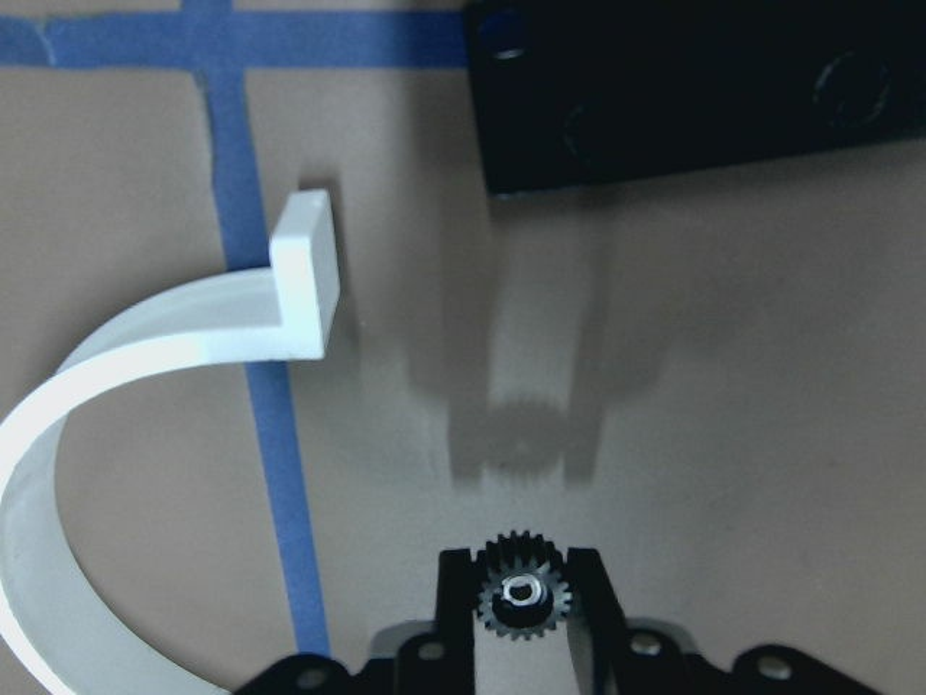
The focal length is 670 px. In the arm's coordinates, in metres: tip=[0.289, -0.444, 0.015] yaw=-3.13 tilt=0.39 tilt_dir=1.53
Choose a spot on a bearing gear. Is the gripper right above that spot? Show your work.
Bearing gear: at (518, 597)
Going straight down, the gripper lands at: (518, 590)
Offset right in the picture ≈ 0.000 m
Offset up in the picture ≈ 0.002 m
Picture right, in the arm's axes = (cos(yaw), sin(yaw)) = (cos(-3.13), sin(-3.13)) = (-1.000, -0.012)
Picture up, in the arm's axes = (-sin(yaw), cos(yaw)) = (0.012, -1.000)
Move = offset right × picture right + offset up × picture up = 0.000 × (-1.000, -0.012) + 0.002 × (0.012, -1.000) = (0.000, -0.002) m
New position = tip + move = (0.289, -0.444) + (0.000, -0.002) = (0.289, -0.446) m
Distance to move = √(0.000² + (-0.002)²) = 0.002 m
Lined up (within 0.02 m)? 0.002 < 0.02, so yes
